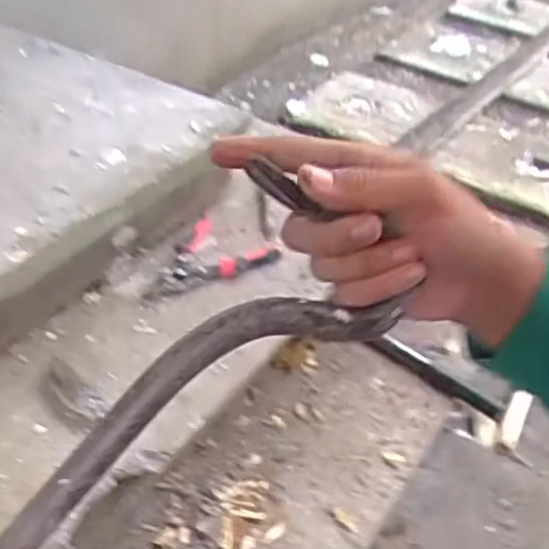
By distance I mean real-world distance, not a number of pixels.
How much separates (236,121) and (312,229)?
33.85 inches

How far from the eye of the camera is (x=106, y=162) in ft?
3.358

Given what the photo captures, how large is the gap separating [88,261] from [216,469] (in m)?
0.339

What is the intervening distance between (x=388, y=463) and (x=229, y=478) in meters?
0.239

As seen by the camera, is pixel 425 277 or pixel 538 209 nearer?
pixel 425 277

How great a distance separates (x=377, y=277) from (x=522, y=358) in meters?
0.122

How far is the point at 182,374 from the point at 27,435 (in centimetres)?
49.3

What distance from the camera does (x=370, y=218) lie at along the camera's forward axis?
38.2cm

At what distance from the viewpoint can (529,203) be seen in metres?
1.846

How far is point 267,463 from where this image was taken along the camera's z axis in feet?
3.247

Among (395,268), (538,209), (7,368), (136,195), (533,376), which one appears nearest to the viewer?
(395,268)

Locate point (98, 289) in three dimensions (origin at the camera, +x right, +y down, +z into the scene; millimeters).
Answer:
(-253, 21, 1006)

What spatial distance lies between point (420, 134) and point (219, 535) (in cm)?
123.6

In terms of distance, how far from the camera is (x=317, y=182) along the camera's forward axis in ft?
1.226

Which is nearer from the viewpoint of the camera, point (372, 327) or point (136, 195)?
point (372, 327)

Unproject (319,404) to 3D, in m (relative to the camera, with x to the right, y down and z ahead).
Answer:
(0.069, 0.201, 1.094)

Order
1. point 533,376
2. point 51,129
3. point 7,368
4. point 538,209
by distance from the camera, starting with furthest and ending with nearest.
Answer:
point 538,209, point 51,129, point 7,368, point 533,376

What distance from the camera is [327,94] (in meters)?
2.155

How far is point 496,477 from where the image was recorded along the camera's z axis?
111.9cm

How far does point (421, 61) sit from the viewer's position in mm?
2611

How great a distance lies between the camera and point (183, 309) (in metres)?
1.019

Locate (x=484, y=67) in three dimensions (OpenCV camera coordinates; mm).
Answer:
(748, -737, 2765)

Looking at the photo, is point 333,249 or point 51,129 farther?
point 51,129
